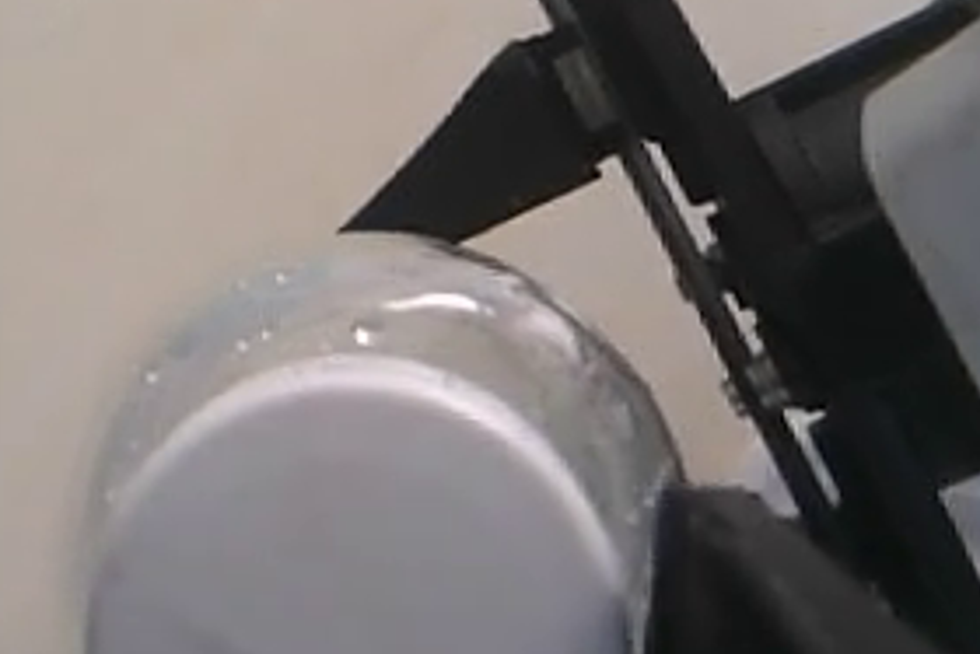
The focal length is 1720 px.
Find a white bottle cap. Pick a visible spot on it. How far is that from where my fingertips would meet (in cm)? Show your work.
Where the fingertips would meet: pixel (299, 609), depth ≈ 12.0 cm
White bottle cap: pixel (365, 627), depth ≈ 11.3 cm
Forward = object depth − fingertip depth = 11.3 − 12.0 = -0.7 cm
Right of the fingertips ≈ 0.4 cm
Down from the fingertips ≈ -0.1 cm
Straight-line distance = √(forward² + right² + down²) = √((-0.7)² + 0.4² + (-0.1)²) = 0.8 cm
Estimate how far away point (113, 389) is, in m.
0.37
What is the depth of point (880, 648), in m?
0.09
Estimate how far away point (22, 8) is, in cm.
42.1
